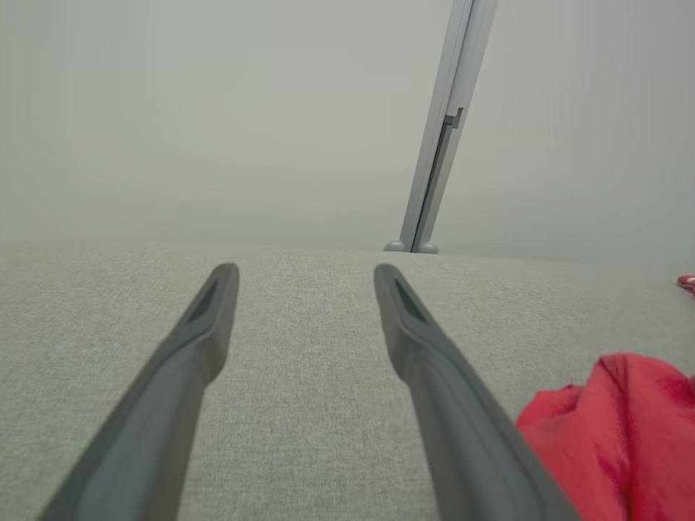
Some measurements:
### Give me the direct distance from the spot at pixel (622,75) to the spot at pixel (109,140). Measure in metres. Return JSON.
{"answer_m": 0.903}

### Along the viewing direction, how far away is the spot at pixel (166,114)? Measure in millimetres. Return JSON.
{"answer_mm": 578}

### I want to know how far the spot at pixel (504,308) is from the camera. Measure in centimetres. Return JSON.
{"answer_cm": 34.4}

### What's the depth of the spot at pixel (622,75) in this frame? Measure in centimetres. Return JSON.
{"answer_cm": 62.2}

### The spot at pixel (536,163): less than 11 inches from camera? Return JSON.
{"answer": false}

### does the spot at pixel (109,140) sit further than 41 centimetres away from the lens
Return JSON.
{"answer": true}

